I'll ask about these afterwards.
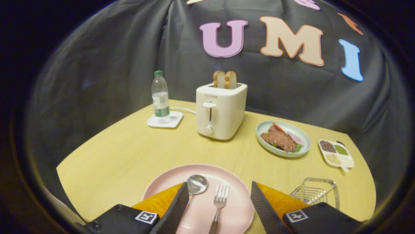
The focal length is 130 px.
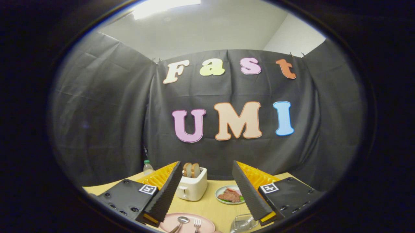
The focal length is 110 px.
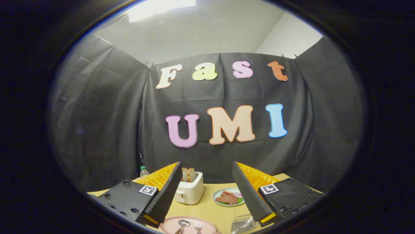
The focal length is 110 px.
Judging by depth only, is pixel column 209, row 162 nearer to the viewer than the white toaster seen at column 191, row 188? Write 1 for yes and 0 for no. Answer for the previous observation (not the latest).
0
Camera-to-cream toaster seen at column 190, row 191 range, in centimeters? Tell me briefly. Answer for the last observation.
It's roughly 36.7cm from the lens.
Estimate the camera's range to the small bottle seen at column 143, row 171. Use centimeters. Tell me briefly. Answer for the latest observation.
Somewhere near 42.8cm.
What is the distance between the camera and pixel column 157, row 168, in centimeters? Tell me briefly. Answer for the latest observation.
84.3cm, roughly.
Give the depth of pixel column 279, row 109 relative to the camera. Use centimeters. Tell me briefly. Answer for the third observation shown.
About 73.1cm from the camera.
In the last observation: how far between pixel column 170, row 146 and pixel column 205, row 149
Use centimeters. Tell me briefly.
31.1cm
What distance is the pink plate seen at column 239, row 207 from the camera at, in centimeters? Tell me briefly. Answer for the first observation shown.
Around 17.8cm.
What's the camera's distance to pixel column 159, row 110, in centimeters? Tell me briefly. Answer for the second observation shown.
Approximately 95.4cm.
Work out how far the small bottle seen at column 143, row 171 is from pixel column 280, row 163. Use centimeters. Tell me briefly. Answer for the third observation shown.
Approximately 94.9cm.
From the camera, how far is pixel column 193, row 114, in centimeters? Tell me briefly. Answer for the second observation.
Looks like 86.2cm.
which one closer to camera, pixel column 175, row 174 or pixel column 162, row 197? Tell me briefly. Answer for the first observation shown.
Pretty sure it's pixel column 162, row 197.
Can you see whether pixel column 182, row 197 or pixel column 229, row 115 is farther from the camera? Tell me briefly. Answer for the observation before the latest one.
Pixel column 229, row 115 is more distant.
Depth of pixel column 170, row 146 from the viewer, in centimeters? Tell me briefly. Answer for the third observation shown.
It's about 85.6cm away.
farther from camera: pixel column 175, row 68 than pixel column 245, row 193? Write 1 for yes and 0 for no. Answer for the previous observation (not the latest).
1
